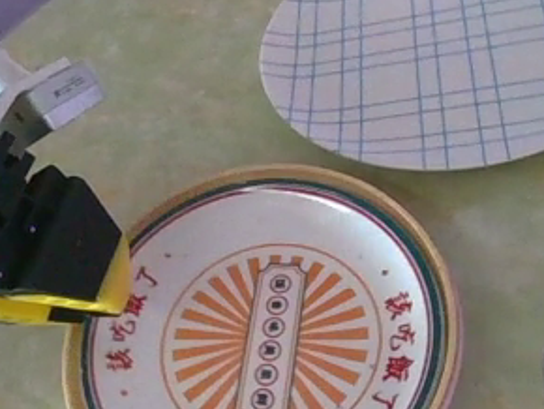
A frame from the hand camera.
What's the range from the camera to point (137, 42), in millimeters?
Estimated at 607 millimeters.
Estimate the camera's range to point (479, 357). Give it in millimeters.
About 360 millimeters.
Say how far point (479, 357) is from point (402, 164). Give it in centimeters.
Roughly 11.6 centimeters in a straight line.
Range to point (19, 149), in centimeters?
Estimated at 33.3 centimeters.
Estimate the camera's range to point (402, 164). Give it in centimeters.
Maybe 41.8 centimeters.
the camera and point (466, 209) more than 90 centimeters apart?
No
